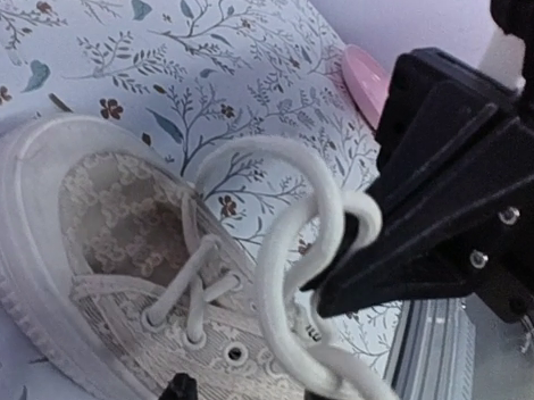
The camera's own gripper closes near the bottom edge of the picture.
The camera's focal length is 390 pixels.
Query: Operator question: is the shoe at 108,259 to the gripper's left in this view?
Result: Yes
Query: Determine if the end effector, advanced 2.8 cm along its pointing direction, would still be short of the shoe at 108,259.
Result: Yes
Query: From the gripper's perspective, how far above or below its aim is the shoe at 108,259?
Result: Approximately 0.3 cm up.
